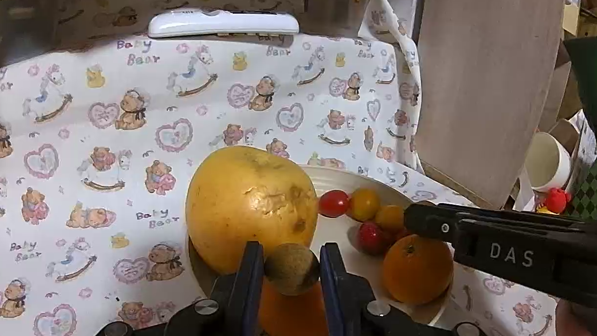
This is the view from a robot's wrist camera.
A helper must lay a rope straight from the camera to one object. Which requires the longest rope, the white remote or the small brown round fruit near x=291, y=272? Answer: the white remote
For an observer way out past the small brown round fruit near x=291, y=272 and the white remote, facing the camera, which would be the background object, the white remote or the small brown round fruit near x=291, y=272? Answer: the small brown round fruit
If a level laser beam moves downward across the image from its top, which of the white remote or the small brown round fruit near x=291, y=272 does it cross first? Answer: the white remote
